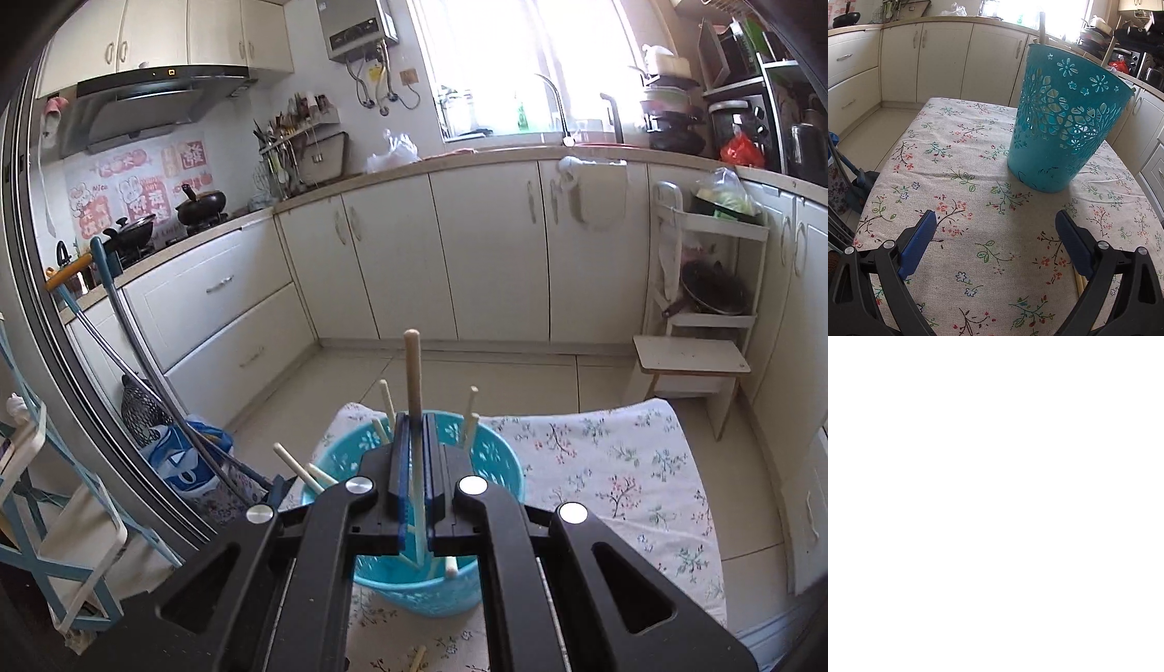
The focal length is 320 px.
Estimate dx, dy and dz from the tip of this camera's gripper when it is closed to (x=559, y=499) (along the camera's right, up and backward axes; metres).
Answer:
(0.152, -0.127, -0.159)

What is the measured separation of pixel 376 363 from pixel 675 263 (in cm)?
123.5

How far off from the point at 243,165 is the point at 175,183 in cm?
50.8

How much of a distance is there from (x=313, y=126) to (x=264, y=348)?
4.005 ft

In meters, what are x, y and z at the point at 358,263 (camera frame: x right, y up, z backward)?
(-0.239, 0.343, -1.280)

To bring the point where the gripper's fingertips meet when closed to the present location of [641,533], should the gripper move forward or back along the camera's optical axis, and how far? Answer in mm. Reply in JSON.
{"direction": "forward", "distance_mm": 87}

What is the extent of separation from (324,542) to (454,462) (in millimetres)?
48

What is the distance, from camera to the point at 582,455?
325 mm

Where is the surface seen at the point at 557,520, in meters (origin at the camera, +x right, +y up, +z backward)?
(0.034, -0.041, -0.062)

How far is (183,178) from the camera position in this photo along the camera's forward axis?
3.999 feet

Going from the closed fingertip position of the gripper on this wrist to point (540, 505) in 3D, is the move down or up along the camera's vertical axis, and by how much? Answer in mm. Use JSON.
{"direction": "down", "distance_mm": 132}

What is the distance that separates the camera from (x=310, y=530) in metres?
0.060

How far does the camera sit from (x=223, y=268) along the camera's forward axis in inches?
41.93

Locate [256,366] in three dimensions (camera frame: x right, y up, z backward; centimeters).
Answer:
(-68.7, -8.8, -125.5)

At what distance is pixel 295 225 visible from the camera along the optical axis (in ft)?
4.193

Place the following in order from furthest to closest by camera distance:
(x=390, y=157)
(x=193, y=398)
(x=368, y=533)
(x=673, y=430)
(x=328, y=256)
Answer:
(x=328, y=256) > (x=390, y=157) > (x=193, y=398) > (x=673, y=430) > (x=368, y=533)

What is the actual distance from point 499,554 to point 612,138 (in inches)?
64.39

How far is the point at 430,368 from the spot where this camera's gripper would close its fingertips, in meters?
1.197

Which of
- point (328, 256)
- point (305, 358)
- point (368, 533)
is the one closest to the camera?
point (368, 533)

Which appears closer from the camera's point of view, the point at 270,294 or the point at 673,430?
the point at 673,430

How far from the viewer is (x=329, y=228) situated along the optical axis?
1.231 m

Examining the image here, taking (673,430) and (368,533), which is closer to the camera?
(368,533)

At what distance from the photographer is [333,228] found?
122.8cm

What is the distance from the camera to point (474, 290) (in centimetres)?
116.8

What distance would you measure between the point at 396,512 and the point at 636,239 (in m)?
1.113

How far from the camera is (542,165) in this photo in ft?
2.710

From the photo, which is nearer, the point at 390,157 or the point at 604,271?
the point at 604,271
